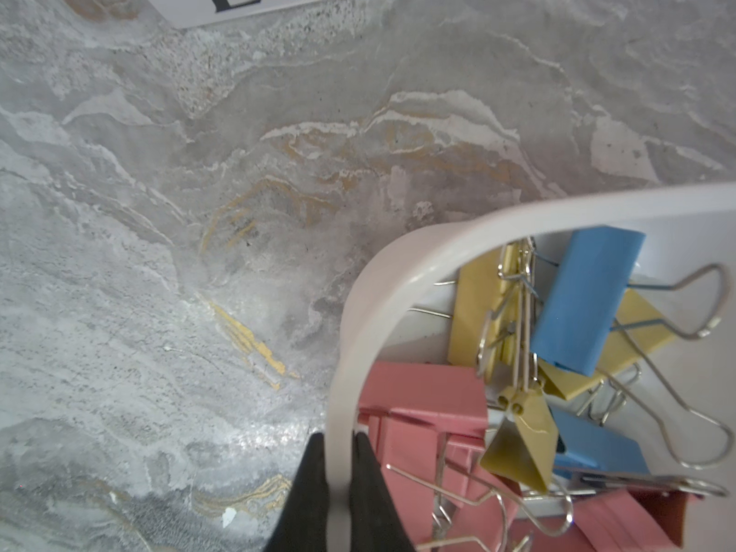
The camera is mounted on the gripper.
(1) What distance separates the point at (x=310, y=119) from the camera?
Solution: 13.0cm
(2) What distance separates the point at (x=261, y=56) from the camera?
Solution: 12.4cm
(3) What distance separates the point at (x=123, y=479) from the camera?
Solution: 15.4cm
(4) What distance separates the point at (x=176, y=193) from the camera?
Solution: 13.0cm
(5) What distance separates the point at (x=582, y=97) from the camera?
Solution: 13.9cm
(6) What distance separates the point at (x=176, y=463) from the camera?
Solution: 15.5cm
